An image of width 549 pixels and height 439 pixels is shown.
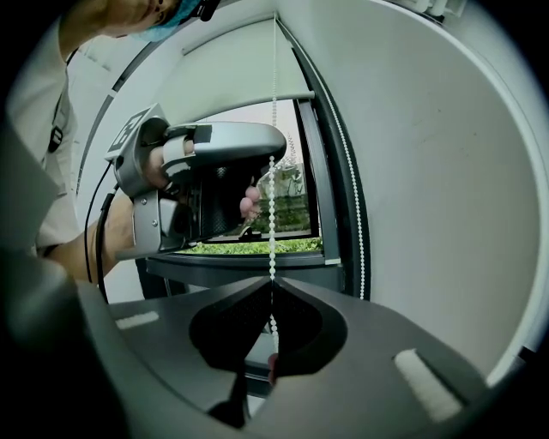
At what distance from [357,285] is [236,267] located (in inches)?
10.35

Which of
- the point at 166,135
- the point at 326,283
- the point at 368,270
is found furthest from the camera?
the point at 326,283

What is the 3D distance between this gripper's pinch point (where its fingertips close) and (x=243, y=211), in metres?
0.065

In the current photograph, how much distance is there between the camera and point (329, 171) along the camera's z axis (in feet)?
0.872

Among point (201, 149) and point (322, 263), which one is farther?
point (322, 263)

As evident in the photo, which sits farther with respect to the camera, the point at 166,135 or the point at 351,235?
the point at 351,235

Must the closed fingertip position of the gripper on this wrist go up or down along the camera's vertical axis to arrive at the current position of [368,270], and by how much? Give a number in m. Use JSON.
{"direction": "down", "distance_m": 0.045}

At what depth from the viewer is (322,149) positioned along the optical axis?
268 mm

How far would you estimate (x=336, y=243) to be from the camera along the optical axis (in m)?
0.252

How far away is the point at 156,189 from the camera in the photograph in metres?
0.077

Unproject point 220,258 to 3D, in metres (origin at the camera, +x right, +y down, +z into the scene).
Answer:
(-0.141, 0.106, 0.303)

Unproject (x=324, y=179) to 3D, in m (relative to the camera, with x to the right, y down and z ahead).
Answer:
(0.105, -0.079, 0.264)

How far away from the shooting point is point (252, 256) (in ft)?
0.956

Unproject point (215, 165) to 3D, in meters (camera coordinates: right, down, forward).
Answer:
(-0.050, -0.042, 0.097)

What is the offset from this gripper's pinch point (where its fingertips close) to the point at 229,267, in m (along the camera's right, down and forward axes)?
(-0.107, 0.071, 0.190)

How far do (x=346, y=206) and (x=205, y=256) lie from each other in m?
0.362

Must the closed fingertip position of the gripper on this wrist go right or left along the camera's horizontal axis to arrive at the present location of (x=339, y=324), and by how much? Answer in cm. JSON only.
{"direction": "right", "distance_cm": 3.5}

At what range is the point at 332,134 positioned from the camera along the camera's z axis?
230mm

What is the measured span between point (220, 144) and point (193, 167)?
0.030m

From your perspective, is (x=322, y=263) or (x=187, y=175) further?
(x=322, y=263)

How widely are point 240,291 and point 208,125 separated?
0.124 meters

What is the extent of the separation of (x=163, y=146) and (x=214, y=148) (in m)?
0.051

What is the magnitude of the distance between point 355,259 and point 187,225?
257 mm

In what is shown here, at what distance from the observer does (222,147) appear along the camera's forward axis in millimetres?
85

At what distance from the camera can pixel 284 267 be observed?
0.896 feet

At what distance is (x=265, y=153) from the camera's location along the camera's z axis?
0.099 meters

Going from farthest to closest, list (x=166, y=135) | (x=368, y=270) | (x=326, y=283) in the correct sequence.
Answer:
1. (x=326, y=283)
2. (x=368, y=270)
3. (x=166, y=135)
